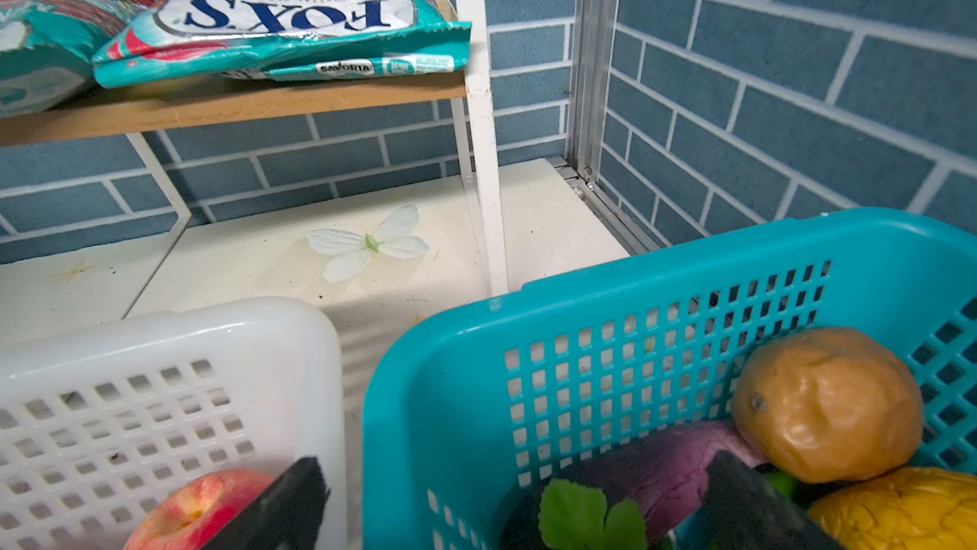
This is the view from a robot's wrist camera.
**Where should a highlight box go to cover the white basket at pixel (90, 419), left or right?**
left

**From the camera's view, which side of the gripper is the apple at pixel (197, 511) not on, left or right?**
right

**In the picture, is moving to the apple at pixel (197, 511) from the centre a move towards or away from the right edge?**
away from

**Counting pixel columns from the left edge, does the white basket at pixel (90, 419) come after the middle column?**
no

